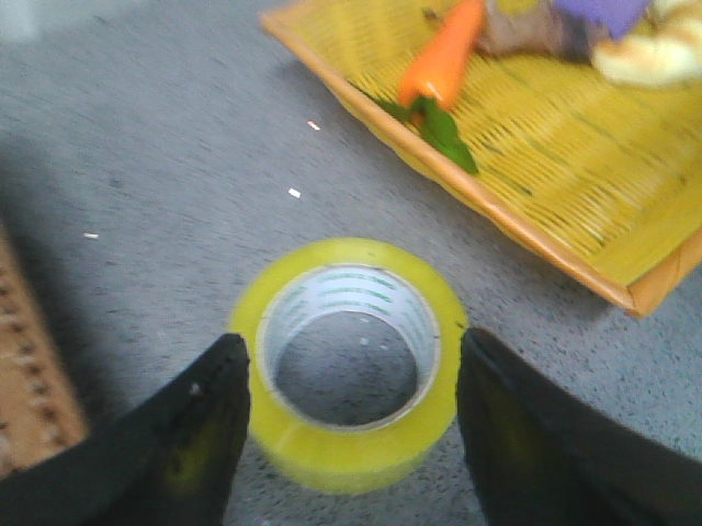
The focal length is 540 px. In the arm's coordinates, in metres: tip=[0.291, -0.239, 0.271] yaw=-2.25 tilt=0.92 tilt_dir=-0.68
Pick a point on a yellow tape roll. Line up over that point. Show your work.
Yellow tape roll: at (347, 274)
Going straight down, the gripper lands at: (335, 476)
Offset right in the image ≈ 0.003 m
Offset up in the image ≈ 0.094 m
Image right, in the arm's axes = (cos(yaw), sin(yaw)) = (cos(-2.25), sin(-2.25)) = (-0.628, -0.778)
Image up, in the arm's axes = (-sin(yaw), cos(yaw)) = (0.778, -0.628)
Move = offset right * image right + offset up * image up = 0.003 * (-0.628, -0.778) + 0.094 * (0.778, -0.628) = (0.071, -0.061) m
Target = tip + move = (0.291, -0.239) + (0.071, -0.061) = (0.362, -0.300) m
Length of the move = sqrt(0.071^2 + (-0.061)^2) = 0.094 m
Lined up to begin with (within 0.02 m)? 0.094 >= 0.02, so no
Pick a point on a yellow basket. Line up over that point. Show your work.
Yellow basket: at (588, 178)
Going straight down, the gripper lands at: (335, 476)
Offset right in the image ≈ 0.158 m
Offset up in the image ≈ 0.192 m
Image right, in the arm's axes = (cos(yaw), sin(yaw)) = (cos(-2.25), sin(-2.25)) = (-0.628, -0.778)
Image up, in the arm's axes = (-sin(yaw), cos(yaw)) = (0.778, -0.628)
Move = offset right * image right + offset up * image up = 0.158 * (-0.628, -0.778) + 0.192 * (0.778, -0.628) = (0.050, -0.243) m
Target = tip + move = (0.291, -0.239) + (0.050, -0.243) = (0.341, -0.482) m
Length of the move = sqrt(0.050^2 + (-0.243)^2) = 0.248 m
Lined up to begin with (within 0.02 m)? 0.248 >= 0.02, so no
